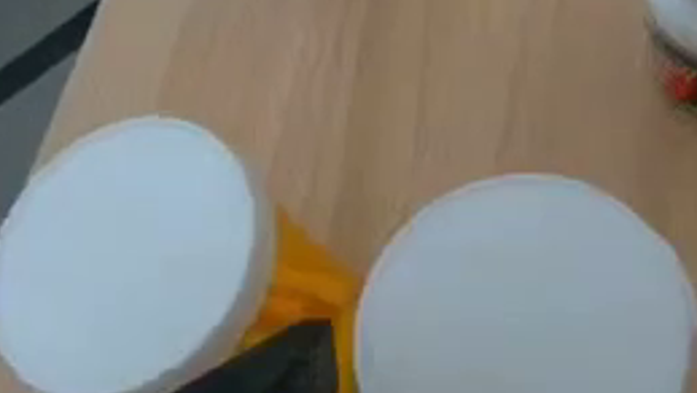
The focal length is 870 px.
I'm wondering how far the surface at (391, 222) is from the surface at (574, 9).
Somewhere around 65 millimetres.
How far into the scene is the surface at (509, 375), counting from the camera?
Its depth is about 105 millimetres.
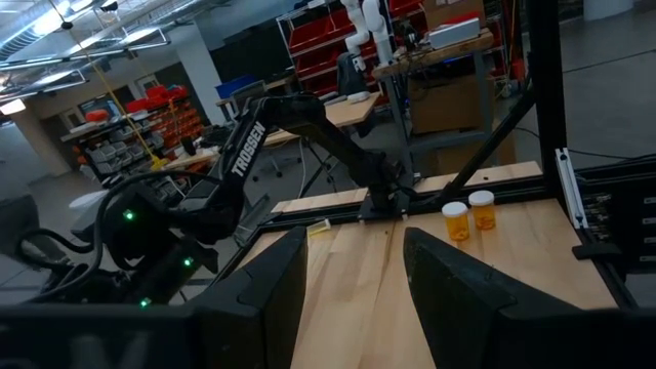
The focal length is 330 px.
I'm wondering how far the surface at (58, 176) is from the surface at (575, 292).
Somewhere around 6222 millimetres.
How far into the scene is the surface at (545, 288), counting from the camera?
Its depth is about 495 millimetres.
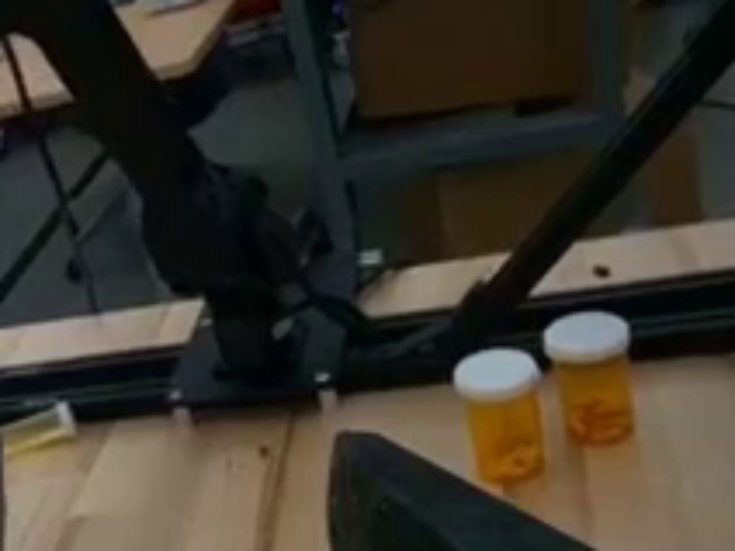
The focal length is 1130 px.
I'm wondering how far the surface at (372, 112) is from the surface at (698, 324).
Somewhere around 1833 millimetres.
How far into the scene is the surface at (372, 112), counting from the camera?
Its depth is about 2569 millimetres.
